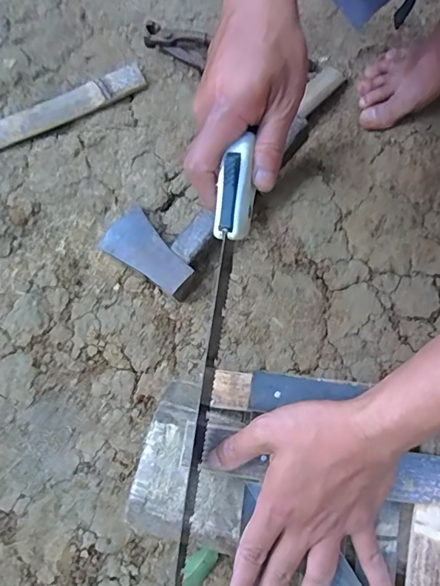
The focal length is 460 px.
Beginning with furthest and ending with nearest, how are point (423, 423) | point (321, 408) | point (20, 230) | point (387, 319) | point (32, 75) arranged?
point (32, 75)
point (20, 230)
point (387, 319)
point (321, 408)
point (423, 423)

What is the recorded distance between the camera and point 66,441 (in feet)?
1.577

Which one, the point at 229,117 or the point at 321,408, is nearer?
the point at 321,408

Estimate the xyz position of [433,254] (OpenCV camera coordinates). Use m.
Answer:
(0.250, -0.039, 0.540)

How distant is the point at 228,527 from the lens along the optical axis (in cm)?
34.6

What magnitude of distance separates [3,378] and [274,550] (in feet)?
1.145

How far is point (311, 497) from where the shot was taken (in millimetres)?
288

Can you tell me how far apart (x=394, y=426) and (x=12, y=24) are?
27.41 inches

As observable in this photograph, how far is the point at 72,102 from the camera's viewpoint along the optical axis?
24.48 inches

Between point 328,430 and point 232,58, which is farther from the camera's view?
point 232,58

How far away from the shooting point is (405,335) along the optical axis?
0.496 metres

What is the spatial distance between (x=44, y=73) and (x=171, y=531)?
58.1 centimetres

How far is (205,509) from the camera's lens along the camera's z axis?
1.151ft

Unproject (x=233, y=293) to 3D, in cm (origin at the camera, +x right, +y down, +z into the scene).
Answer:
(1.7, 0.6, 53.1)

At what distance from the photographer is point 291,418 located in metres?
0.299

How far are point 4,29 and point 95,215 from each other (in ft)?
0.966

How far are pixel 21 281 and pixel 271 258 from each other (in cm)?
29.1

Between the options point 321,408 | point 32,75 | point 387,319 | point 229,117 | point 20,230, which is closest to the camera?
point 321,408

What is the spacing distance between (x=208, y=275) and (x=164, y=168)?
14.9cm

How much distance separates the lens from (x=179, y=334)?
52.2 cm

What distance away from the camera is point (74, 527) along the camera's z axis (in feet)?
1.456

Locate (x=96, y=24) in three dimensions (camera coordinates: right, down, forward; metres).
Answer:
(-0.163, -0.352, 0.691)

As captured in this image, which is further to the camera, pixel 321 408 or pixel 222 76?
pixel 222 76
